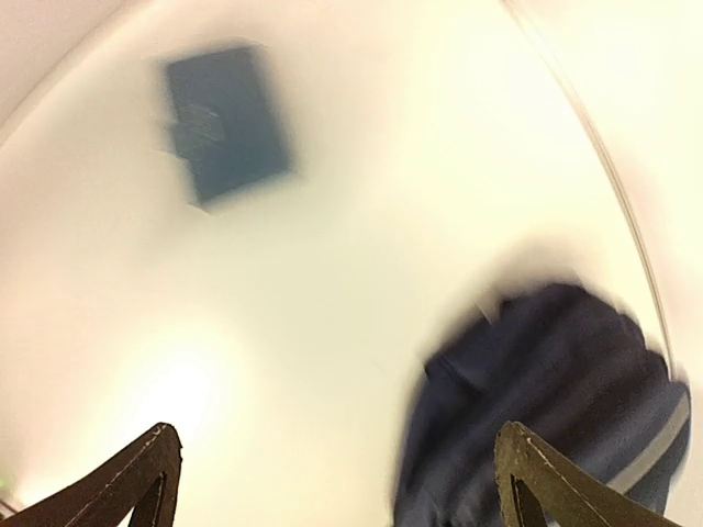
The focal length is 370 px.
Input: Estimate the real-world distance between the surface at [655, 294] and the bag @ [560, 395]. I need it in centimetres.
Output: 42.5
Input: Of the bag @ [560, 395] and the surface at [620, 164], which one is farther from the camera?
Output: surface at [620, 164]
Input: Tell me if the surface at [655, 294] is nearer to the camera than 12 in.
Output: nope
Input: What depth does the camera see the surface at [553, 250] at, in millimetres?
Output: 358
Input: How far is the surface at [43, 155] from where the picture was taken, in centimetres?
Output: 19.8
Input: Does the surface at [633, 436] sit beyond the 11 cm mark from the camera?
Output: yep
